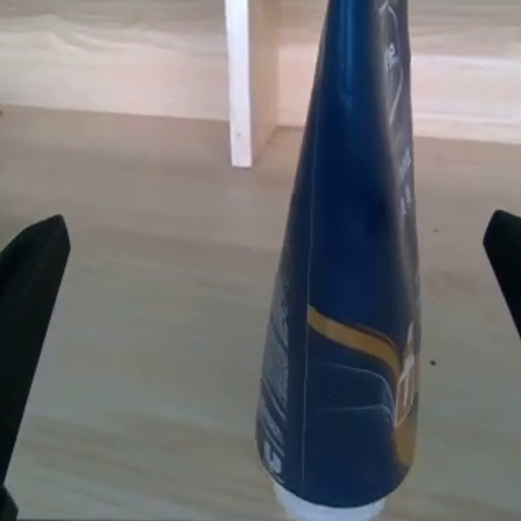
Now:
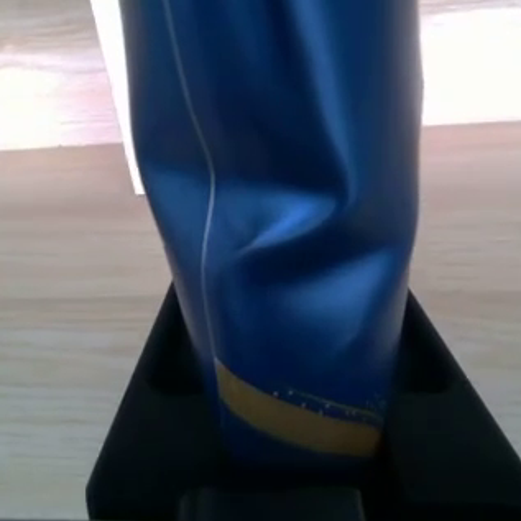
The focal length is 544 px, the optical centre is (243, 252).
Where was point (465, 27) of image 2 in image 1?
out of view
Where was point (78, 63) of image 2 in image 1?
[196, 46]
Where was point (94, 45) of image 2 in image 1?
[213, 32]
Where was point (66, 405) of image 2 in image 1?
[161, 313]
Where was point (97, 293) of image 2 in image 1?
[191, 237]
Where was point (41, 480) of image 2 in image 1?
[139, 359]
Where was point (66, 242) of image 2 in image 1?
[169, 195]
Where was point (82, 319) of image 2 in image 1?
[178, 255]
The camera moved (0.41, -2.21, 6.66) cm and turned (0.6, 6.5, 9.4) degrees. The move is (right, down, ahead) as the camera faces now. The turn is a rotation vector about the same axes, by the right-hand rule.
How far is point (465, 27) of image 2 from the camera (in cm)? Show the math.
In image 1: out of view, so can't triangulate
Estimated depth ≈ 42.2 cm
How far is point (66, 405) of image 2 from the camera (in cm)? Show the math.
In image 1: (161, 313)
Lens distortion: small
Corrected for the turn = (161, 313) rotated by (-0.6, -6.5, -9.4) degrees = (109, 338)
Shift in y = 338 - 405 = -67 px
Pixels from centre = 338 - 252 = 86 px
Depth = (focal length × move down - pixels from centre × move ahead) / shift = (544 × (-2.21) - 86 × 6.66) / (-67) = (-1202.24 - 572.76) / (-67) = -1775 / (-67) = 26.5 cm
